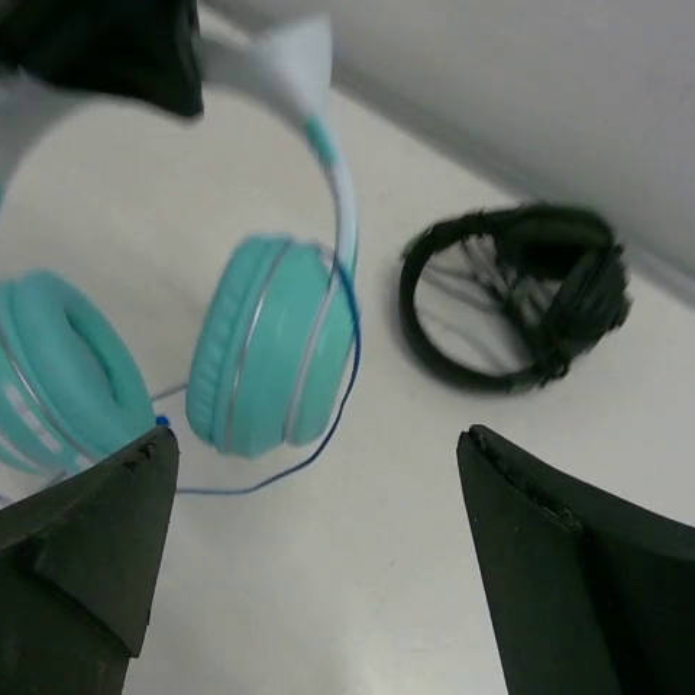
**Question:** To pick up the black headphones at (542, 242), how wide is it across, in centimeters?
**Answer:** 17 centimeters

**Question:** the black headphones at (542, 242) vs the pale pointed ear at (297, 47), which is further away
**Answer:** The black headphones

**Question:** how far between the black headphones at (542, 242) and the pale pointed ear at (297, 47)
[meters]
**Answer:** 0.29 meters

